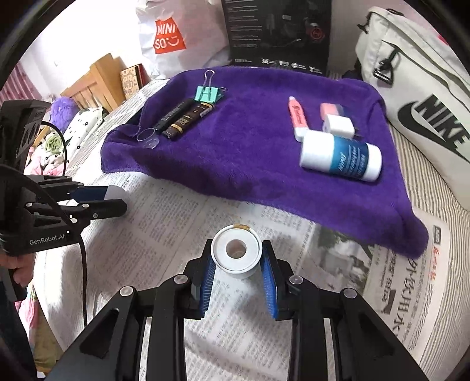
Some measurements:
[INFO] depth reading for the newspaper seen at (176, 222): 159 mm
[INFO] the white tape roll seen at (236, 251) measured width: 30 mm
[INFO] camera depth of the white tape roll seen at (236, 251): 106 mm
